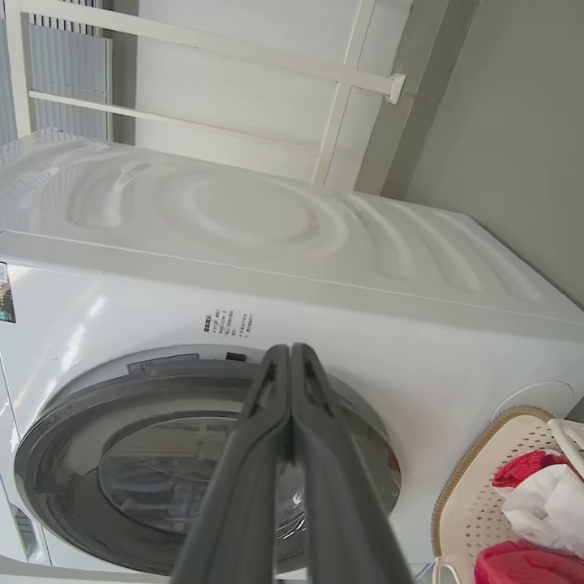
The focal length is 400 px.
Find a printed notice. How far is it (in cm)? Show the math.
Location: (229, 323)
Edge pixels: (204, 319), (252, 326)
Span in the image = √((252 - 204)² + (326 - 319)²) = 49 px
True span ≈ 5.1 cm
Depth = focal length · true span / span in the image = 400 · 5.1 / 49 = 41.6 cm
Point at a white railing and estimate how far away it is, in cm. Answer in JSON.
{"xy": [345, 74], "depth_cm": 106.3}
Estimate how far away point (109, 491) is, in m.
0.572
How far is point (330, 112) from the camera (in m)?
1.119
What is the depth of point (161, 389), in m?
0.394
